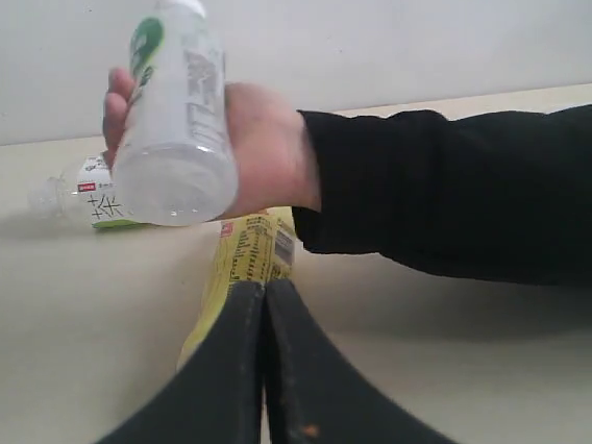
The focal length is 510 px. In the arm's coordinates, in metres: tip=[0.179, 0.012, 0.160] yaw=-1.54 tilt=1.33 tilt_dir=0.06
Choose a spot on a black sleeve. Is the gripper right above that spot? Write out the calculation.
Black sleeve: at (482, 196)
Spot straight below the gripper: below the picture
Gap right in the picture ~ 0.108 m
Gap up in the picture ~ 0.135 m
Picture right, in the arm's axes = (cos(yaw), sin(yaw)) = (cos(-1.54), sin(-1.54)) = (0.031, -1.000)
Picture up, in the arm's axes = (-sin(yaw), cos(yaw)) = (1.000, 0.031)
Move = gap right * picture right + gap up * picture up = 0.108 * (0.031, -1.000) + 0.135 * (1.000, 0.031) = (0.138, -0.104) m
Goal = tip + move = (0.179, 0.012) + (0.138, -0.104) = (0.317, -0.092) m
Distance to move = sqrt(0.138**2 + (-0.104)**2) = 0.173 m
Lined up (within 0.02 m)? 0.173 >= 0.02, so no
